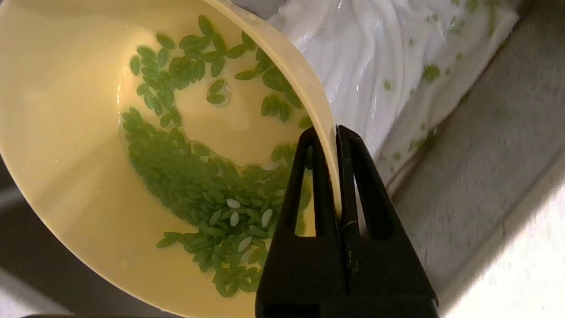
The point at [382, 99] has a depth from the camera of 371 mm.
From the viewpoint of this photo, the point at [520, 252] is 190 mm away.
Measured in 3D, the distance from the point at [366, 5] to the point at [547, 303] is 305 mm.
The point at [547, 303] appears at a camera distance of 194 mm.
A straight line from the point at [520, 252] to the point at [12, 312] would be 408 mm long.
